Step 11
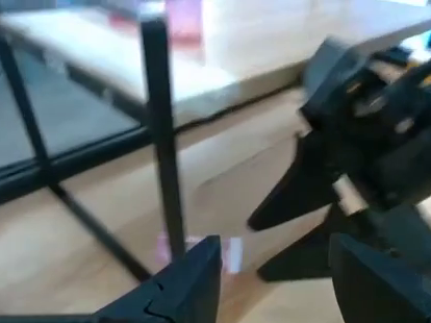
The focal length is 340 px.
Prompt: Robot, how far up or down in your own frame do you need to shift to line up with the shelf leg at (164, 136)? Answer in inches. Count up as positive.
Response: 1.2

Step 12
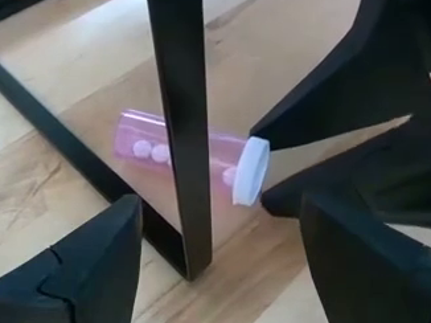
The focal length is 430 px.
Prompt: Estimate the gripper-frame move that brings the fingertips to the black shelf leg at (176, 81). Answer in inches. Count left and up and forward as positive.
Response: [0.4, 1.6, -1.0]

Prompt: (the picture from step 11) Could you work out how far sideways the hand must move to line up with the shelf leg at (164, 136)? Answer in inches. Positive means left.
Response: 1.6

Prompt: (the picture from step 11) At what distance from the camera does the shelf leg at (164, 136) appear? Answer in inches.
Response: 5.1

